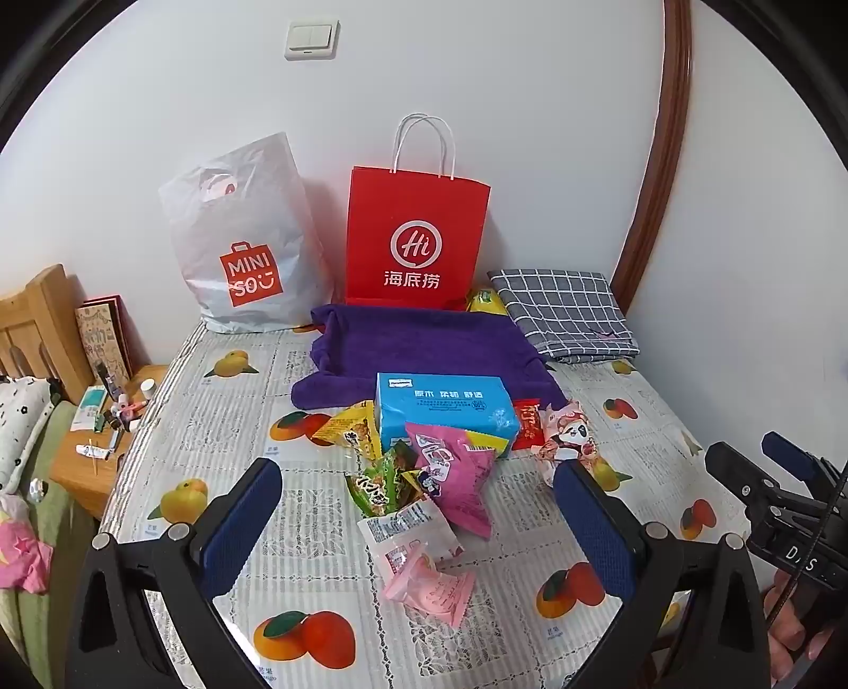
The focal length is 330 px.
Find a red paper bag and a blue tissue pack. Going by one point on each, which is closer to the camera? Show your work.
Red paper bag: pixel (413, 226), depth ≈ 48.7 cm
Blue tissue pack: pixel (472, 403), depth ≈ 35.6 cm
Compare the depths: 35.6 < 48.7
Closer to the camera: blue tissue pack
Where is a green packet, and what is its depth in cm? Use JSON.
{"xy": [378, 491], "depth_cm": 28.7}
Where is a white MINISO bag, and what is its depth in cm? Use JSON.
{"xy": [243, 233], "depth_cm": 39.6}
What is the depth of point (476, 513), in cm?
27.8
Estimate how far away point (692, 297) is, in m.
0.536
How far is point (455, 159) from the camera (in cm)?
51.8
